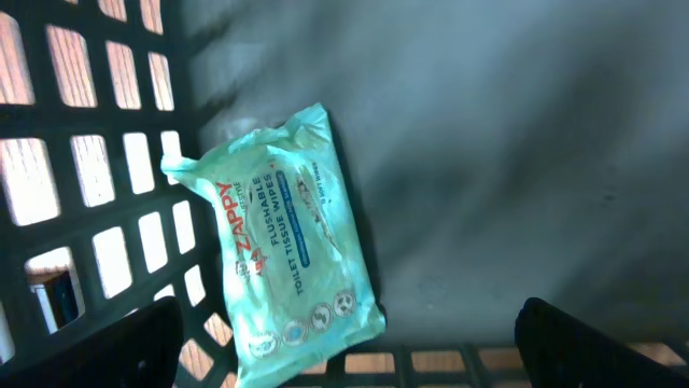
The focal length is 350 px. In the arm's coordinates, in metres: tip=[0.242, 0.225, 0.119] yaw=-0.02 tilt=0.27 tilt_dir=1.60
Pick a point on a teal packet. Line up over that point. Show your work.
Teal packet: pixel (299, 301)
Where the gripper would land: (347, 228)
Error right in the image ~ -0.023 m
Error up in the image ~ -0.032 m
Image right, in the arm's axes = (cos(yaw), sin(yaw)) = (cos(-0.02), sin(-0.02)) = (1.000, -0.020)
Image up, in the arm's axes = (-sin(yaw), cos(yaw)) = (0.020, 1.000)
Move = error right * image right + error up * image up = -0.023 * (1.000, -0.020) + (-0.032) * (0.020, 1.000) = (-0.024, -0.032) m
Target = tip + move = (0.242, 0.225) + (-0.024, -0.032) = (0.218, 0.193) m
Distance to move = sqrt((-0.024)**2 + (-0.032)**2) = 0.040 m
Lined up before the move (within 0.02 m)? 0.040 >= 0.02, so no
